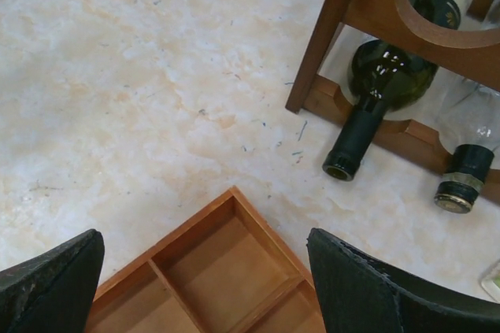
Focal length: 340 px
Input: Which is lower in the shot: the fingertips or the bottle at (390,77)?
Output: The fingertips
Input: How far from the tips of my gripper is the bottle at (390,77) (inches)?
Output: 10 inches
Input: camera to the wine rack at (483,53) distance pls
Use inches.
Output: 8 inches
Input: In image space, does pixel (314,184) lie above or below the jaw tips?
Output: Above
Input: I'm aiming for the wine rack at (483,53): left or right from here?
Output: Right
